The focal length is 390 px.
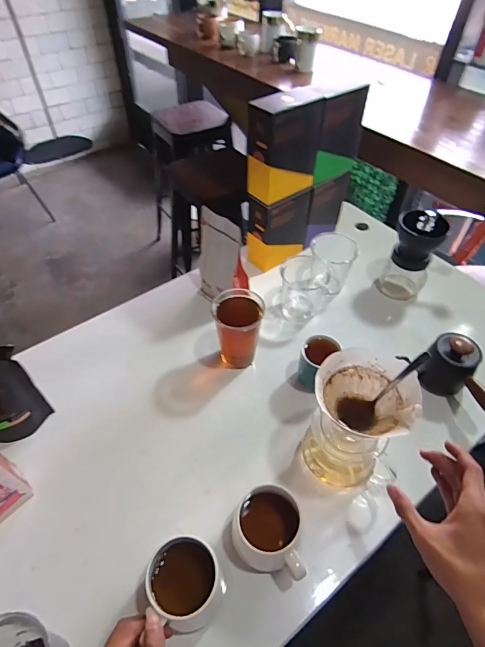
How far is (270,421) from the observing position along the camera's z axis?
2.012 feet

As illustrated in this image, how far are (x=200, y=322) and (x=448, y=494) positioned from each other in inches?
18.76

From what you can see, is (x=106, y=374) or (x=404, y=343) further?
(x=404, y=343)

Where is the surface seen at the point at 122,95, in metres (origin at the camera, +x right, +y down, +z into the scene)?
(-0.766, -1.452, 2.458)

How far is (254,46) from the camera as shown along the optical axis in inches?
45.29

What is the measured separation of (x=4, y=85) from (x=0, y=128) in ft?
1.100

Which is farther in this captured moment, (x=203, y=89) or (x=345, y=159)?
(x=203, y=89)

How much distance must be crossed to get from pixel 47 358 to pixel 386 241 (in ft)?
2.586

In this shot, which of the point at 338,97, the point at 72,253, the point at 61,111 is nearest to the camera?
the point at 338,97

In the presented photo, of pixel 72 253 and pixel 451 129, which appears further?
pixel 72 253

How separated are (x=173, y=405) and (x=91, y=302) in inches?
59.33

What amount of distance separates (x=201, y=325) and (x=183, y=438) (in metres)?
0.223

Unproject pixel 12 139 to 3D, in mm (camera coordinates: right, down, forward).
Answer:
(-1196, -955, 2002)

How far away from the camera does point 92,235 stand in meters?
2.579

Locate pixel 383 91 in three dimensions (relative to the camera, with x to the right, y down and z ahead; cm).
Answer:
(42.3, -69.6, 115.7)

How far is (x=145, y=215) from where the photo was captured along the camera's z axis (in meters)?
2.140

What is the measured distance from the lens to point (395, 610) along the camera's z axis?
3.590ft

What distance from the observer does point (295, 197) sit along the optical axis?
741mm

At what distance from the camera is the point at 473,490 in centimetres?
38.4

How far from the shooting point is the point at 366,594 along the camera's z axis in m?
1.124

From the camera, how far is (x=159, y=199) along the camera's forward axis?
2.031 metres

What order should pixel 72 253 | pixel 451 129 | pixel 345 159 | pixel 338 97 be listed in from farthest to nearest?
pixel 72 253 > pixel 451 129 > pixel 345 159 > pixel 338 97

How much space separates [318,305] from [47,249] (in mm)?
1794
